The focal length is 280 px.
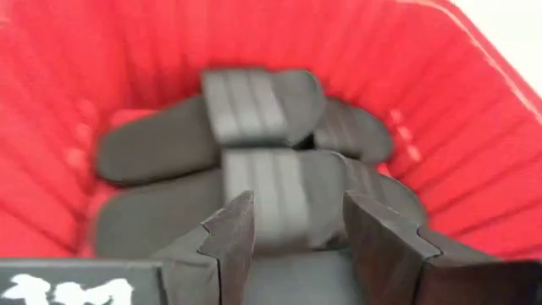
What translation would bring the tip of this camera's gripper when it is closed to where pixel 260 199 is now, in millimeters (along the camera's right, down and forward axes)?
(-21, 21, 126)

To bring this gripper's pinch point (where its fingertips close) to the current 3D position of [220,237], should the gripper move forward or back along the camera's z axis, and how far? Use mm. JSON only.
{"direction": "back", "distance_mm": 43}

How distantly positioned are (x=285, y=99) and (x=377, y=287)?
9.92 inches

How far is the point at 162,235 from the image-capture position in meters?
0.251

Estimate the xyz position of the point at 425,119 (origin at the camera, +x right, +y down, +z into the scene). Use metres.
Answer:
(0.191, -0.043, 0.340)

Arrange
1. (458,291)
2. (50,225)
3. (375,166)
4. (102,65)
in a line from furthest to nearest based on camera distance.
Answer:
(375,166) → (102,65) → (50,225) → (458,291)

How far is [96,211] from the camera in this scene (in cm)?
28.0

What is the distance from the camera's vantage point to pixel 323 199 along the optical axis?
27.2 centimetres

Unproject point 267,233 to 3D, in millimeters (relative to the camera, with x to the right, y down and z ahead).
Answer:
(-4, 67, 232)

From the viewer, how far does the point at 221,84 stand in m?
0.287

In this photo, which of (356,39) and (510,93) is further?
(356,39)

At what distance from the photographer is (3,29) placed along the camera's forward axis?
0.183m

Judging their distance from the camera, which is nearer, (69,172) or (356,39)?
(69,172)

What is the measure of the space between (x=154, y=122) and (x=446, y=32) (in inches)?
13.26

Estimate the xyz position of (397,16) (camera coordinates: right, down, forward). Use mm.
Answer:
(136, -149, 295)

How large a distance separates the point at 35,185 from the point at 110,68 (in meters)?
0.144

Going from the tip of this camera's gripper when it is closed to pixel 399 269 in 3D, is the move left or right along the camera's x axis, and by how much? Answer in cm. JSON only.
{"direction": "right", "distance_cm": 2.1}

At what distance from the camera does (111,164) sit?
0.290 metres

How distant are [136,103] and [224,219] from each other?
1.068 feet

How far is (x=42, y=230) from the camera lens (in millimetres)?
218

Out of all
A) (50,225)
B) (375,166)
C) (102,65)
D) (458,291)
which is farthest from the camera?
(375,166)

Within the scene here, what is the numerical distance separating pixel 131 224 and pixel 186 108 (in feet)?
0.454

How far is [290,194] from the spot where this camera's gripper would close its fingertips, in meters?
0.134

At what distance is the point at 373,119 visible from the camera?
1.305 feet

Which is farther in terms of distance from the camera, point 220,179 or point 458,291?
point 220,179

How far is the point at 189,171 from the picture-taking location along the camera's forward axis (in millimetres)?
286

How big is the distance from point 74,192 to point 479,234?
1.326 feet
